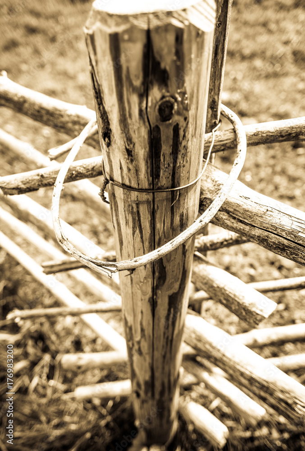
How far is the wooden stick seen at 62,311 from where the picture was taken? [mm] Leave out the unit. 583
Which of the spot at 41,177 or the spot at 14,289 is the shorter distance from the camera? spot at 41,177
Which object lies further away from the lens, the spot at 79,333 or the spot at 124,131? spot at 79,333
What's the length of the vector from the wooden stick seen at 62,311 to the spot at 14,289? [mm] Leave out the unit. 318
